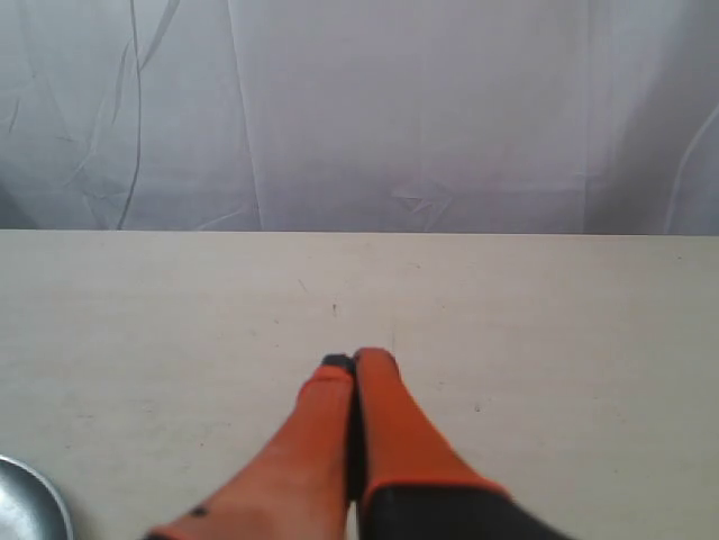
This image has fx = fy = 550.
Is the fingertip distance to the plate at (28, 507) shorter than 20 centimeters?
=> no
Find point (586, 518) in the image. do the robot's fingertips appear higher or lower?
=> higher
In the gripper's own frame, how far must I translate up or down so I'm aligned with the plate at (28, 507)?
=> down 19.9 centimeters
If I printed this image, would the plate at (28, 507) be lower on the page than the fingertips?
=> yes
